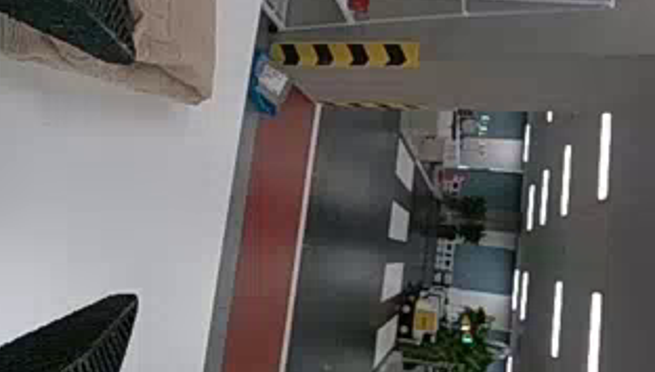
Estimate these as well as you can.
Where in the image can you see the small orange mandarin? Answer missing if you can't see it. missing
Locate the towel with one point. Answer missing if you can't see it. (175, 11)
